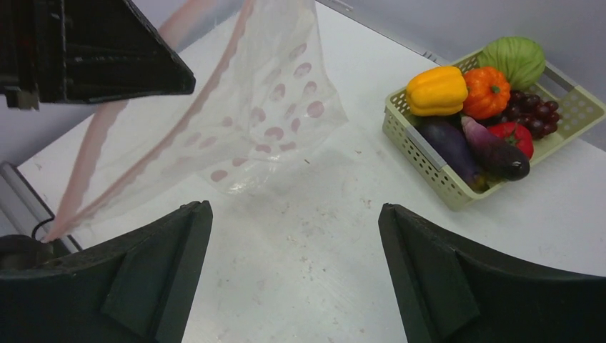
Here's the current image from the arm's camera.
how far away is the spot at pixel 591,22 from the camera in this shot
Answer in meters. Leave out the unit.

0.457

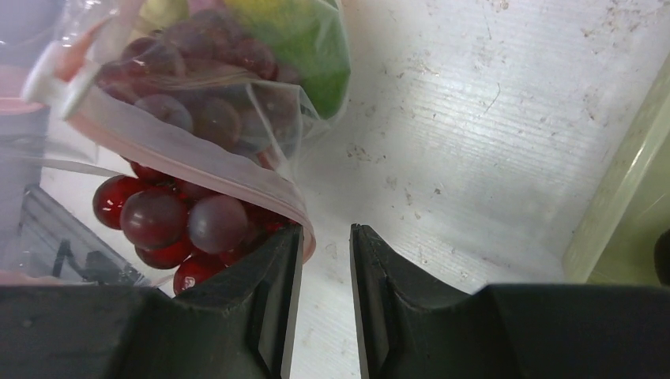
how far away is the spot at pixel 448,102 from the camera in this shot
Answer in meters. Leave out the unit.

0.229

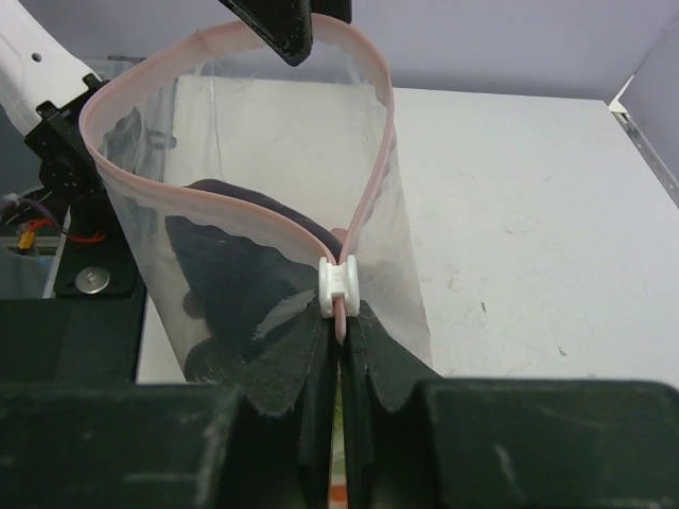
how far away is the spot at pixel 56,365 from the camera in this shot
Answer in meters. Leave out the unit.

0.395

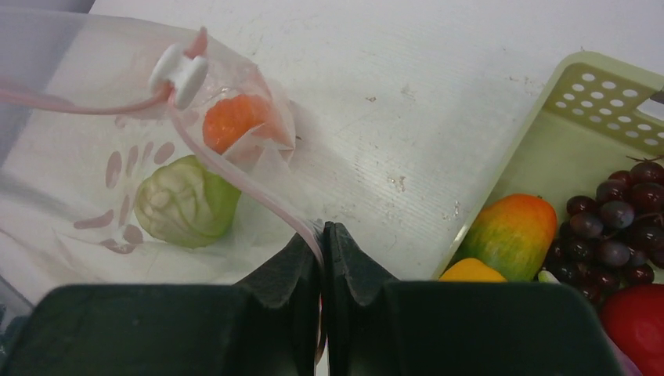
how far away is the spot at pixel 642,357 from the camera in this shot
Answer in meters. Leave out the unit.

0.226

